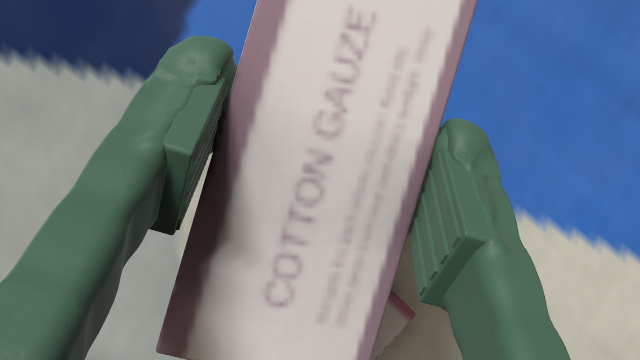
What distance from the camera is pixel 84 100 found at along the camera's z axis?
185mm

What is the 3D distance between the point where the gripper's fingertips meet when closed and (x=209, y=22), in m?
0.08

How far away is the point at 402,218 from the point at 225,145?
0.04 meters

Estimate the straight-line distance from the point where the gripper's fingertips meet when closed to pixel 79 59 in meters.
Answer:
0.10

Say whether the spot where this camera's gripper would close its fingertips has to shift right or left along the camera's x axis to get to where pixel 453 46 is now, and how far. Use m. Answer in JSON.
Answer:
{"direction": "right", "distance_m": 0.030}

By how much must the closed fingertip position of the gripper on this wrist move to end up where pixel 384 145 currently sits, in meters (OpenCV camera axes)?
(0.014, 0.003, -0.009)

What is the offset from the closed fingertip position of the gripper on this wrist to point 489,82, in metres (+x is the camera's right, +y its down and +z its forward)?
(0.063, -0.026, 0.071)

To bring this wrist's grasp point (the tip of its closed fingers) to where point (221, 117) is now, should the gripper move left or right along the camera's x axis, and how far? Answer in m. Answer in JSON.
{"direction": "left", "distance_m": 0.024}

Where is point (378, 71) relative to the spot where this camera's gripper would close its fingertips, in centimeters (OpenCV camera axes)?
(1.2, -1.3, -1.1)

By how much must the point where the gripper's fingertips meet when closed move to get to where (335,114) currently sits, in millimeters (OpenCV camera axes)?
(2, -4, -11)

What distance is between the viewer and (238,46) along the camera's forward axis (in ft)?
0.63

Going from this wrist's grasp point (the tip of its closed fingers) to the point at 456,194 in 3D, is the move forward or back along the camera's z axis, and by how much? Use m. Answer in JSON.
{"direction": "back", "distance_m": 0.022}

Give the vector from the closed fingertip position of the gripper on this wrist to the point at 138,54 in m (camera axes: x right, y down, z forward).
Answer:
(-0.063, -0.032, 0.051)

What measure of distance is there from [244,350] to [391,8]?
8.5cm

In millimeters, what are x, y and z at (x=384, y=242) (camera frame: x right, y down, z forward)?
(15, 15, 127)

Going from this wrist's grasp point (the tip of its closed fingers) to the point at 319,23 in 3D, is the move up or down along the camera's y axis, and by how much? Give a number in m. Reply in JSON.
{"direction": "up", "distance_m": 0.024}

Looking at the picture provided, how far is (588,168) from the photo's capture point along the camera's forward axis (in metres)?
0.21

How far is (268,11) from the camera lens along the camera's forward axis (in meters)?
0.12

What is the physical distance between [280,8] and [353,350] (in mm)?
80

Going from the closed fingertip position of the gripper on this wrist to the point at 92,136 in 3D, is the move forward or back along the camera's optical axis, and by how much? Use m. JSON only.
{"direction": "forward", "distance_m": 0.051}
